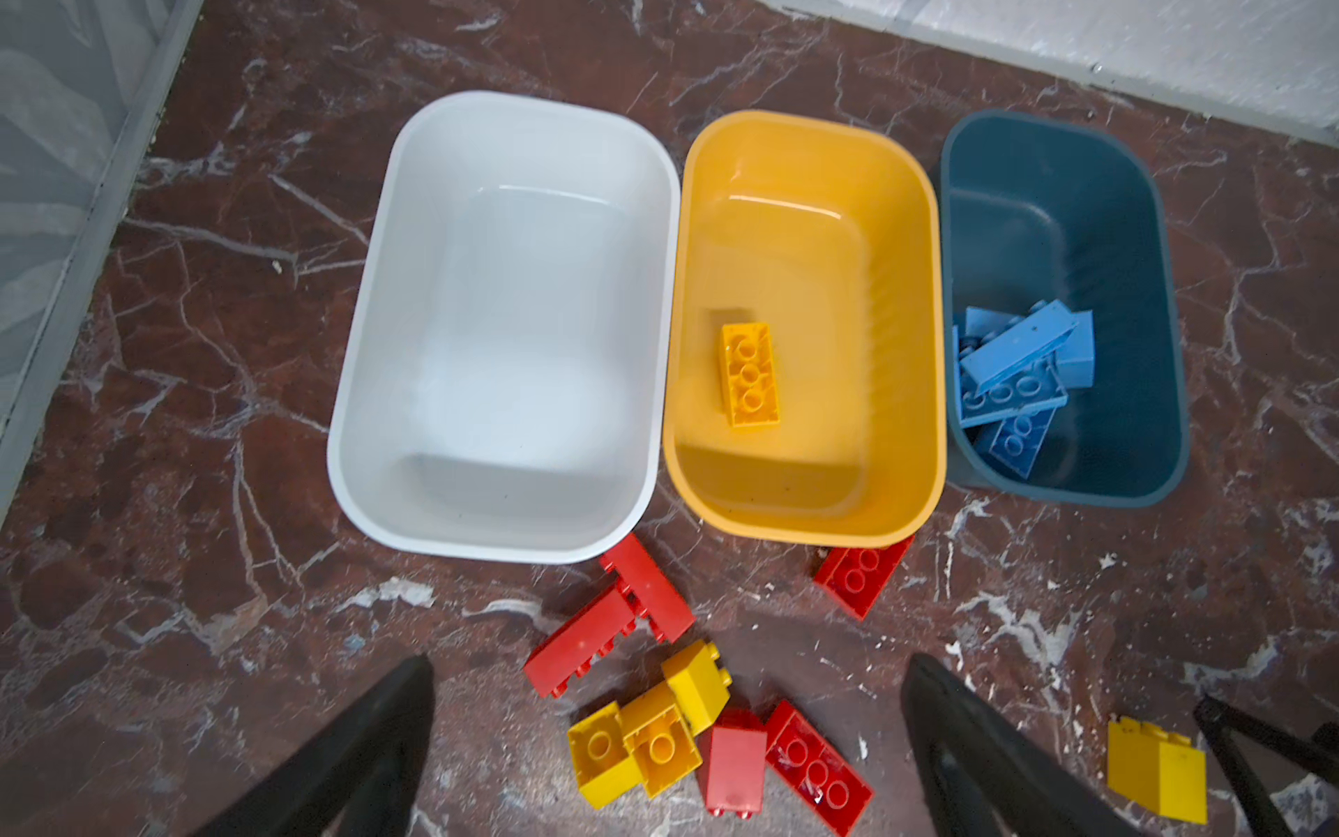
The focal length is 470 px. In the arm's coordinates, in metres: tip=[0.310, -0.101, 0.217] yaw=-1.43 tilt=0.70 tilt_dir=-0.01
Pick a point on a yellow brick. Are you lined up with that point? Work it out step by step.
Yellow brick: pixel (694, 678)
Spot straight below the gripper: (623, 588)
Gap right in the image ≈ 0.041 m
Gap up in the image ≈ -0.046 m
Image right, in the arm's axes = (cos(yaw), sin(yaw)) = (cos(-1.43), sin(-1.43)) = (0.140, -0.990)
Image up, in the arm's axes = (-sin(yaw), cos(yaw)) = (0.990, 0.140)
Move = gap right × image right + gap up × image up = 0.041 × (0.140, -0.990) + (-0.046) × (0.990, 0.140) = (-0.040, -0.047) m
New position = tip + move = (0.310, -0.101) + (-0.040, -0.047) = (0.270, -0.148) m
Length of the move = √((-0.040)² + (-0.047)²) = 0.062 m
Lined up (within 0.02 m)? 0.062 ≥ 0.02, so no
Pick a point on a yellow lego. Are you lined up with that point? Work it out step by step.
Yellow lego: pixel (1155, 765)
Spot straight below the gripper: (623, 588)
Gap right in the image ≈ 0.339 m
Gap up in the image ≈ -0.109 m
Image right, in the arm's axes = (cos(yaw), sin(yaw)) = (cos(-1.43), sin(-1.43)) = (0.140, -0.990)
Image up, in the arm's axes = (-sin(yaw), cos(yaw)) = (0.990, 0.140)
Move = gap right × image right + gap up × image up = 0.339 × (0.140, -0.990) + (-0.109) × (0.990, 0.140) = (-0.060, -0.351) m
New position = tip + move = (0.310, -0.101) + (-0.060, -0.351) = (0.250, -0.452) m
Length of the move = √((-0.060)² + (-0.351)²) = 0.356 m
Lined up (within 0.02 m)? 0.356 ≥ 0.02, so no
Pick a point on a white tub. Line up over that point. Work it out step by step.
White tub: pixel (495, 428)
Spot straight below the gripper: (623, 588)
Gap right in the image ≈ -0.082 m
Gap up in the image ≈ 0.091 m
Image right, in the arm's axes = (cos(yaw), sin(yaw)) = (cos(-1.43), sin(-1.43)) = (0.140, -0.990)
Image up, in the arm's axes = (-sin(yaw), cos(yaw)) = (0.990, 0.140)
Move = gap right × image right + gap up × image up = -0.082 × (0.140, -0.990) + 0.091 × (0.990, 0.140) = (0.079, 0.094) m
New position = tip + move = (0.310, -0.101) + (0.079, 0.094) = (0.389, -0.007) m
Length of the move = √(0.079² + 0.094²) = 0.123 m
Lined up already (within 0.02 m)? 0.123 ≥ 0.02, so no
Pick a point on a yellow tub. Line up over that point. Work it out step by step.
Yellow tub: pixel (811, 213)
Spot straight below the gripper: (623, 588)
Gap right in the image ≈ 0.140 m
Gap up in the image ≈ 0.249 m
Image right, in the arm's axes = (cos(yaw), sin(yaw)) = (cos(-1.43), sin(-1.43)) = (0.140, -0.990)
Image up, in the arm's axes = (-sin(yaw), cos(yaw)) = (0.990, 0.140)
Move = gap right × image right + gap up × image up = 0.140 × (0.140, -0.990) + 0.249 × (0.990, 0.140) = (0.266, -0.104) m
New position = tip + move = (0.310, -0.101) + (0.266, -0.104) = (0.576, -0.205) m
Length of the move = √(0.266² + (-0.104)²) = 0.286 m
Lined up already (within 0.02 m)? 0.286 ≥ 0.02, so no
